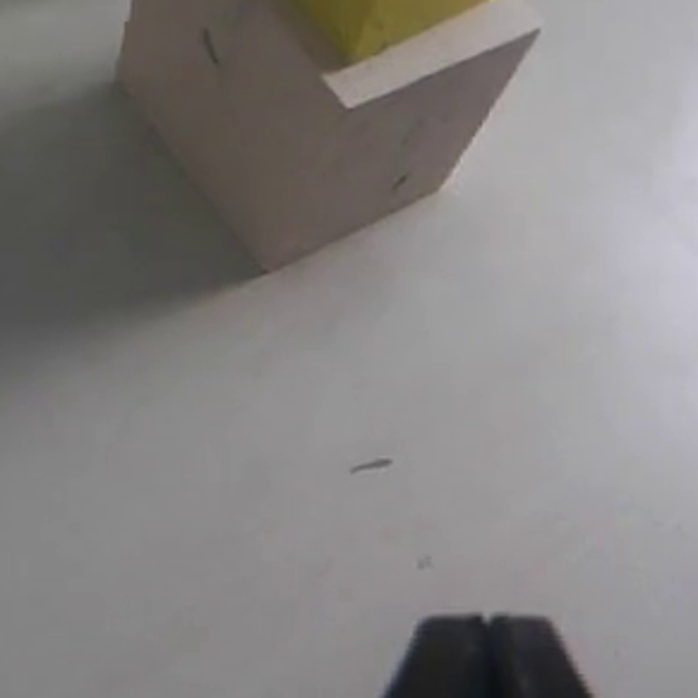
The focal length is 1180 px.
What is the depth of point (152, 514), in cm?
31.3
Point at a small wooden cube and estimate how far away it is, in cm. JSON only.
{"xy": [305, 145], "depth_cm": 31.8}
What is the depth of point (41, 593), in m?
0.293
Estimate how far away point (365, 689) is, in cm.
31.6
